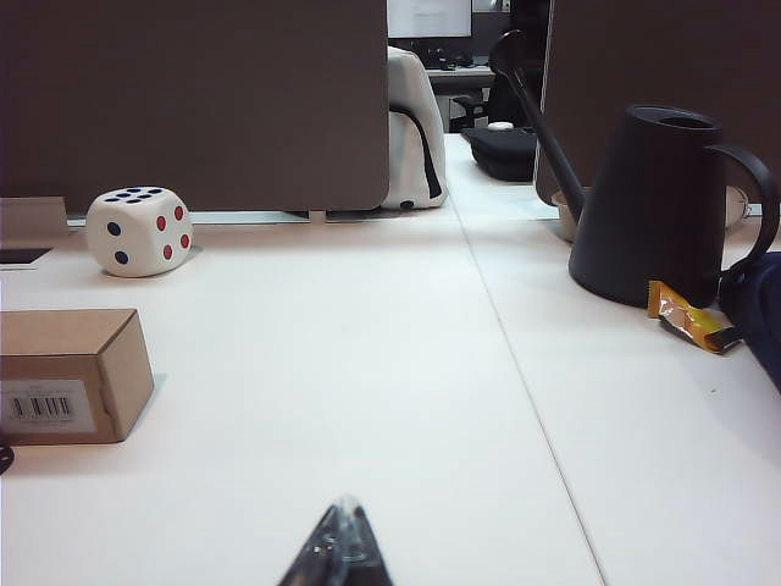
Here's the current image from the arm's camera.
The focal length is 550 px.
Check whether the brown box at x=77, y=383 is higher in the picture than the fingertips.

yes

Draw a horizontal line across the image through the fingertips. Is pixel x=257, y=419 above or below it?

above

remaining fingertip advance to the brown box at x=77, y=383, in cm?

19.8 centimeters

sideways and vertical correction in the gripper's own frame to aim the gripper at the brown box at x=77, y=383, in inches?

7.6 inches to the left; 5.8 inches down

